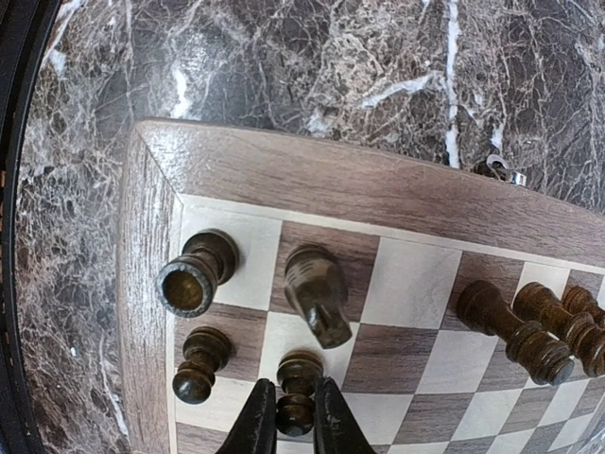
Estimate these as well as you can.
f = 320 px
which nearer the spot at (x=78, y=441) or the spot at (x=510, y=160)	spot at (x=510, y=160)
the spot at (x=493, y=298) z distance from camera (m)	0.090
camera range to the spot at (x=415, y=381) (m)	0.108
3D dist the spot at (x=78, y=441) to the spot at (x=229, y=346) (m)	0.157
